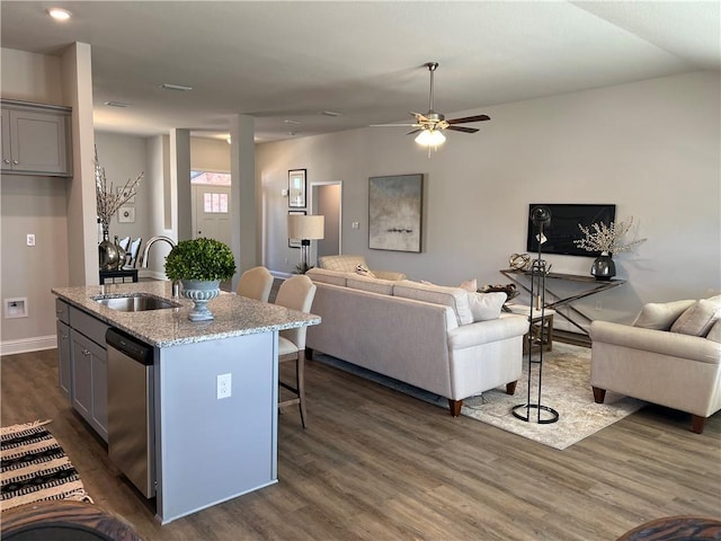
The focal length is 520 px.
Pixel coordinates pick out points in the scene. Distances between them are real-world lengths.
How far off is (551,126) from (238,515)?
580 centimetres

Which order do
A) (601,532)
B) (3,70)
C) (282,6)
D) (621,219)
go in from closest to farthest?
1. (601,532)
2. (282,6)
3. (3,70)
4. (621,219)

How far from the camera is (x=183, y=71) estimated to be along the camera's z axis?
18.0 ft

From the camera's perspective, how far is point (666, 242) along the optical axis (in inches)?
220

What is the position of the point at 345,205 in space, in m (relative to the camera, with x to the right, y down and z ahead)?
(-0.28, -1.19, 9.55)

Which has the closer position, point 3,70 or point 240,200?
point 3,70

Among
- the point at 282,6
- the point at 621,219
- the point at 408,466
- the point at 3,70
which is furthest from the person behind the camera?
the point at 621,219

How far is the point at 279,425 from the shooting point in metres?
3.60

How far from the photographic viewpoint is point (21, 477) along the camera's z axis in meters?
2.79

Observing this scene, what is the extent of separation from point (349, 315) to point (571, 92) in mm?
4026

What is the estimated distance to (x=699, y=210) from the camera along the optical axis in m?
5.34

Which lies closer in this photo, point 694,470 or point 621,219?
point 694,470

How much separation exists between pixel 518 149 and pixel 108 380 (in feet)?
18.9

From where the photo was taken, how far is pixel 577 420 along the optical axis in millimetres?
3771

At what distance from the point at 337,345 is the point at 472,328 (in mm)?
1437

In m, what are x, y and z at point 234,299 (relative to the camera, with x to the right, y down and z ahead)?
(-0.86, 0.20, 3.55)

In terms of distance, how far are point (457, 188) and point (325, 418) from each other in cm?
481

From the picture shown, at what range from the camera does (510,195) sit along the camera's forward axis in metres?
6.96

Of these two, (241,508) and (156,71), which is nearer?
(241,508)

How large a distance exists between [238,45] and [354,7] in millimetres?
1378

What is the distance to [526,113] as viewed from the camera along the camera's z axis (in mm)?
6742

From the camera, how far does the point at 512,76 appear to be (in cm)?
550

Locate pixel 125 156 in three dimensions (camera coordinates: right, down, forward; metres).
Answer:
(-4.75, -2.31, 10.49)
